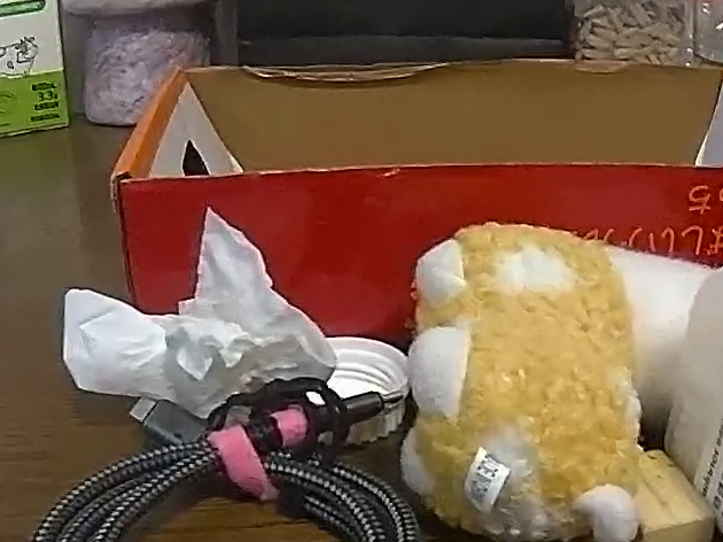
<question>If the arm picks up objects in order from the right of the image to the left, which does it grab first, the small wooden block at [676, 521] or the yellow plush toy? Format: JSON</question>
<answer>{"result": "the small wooden block"}</answer>
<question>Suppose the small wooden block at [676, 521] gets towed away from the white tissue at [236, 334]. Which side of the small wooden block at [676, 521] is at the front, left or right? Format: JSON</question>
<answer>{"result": "right"}</answer>
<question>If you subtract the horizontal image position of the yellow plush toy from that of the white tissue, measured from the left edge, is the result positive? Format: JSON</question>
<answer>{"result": "no"}</answer>
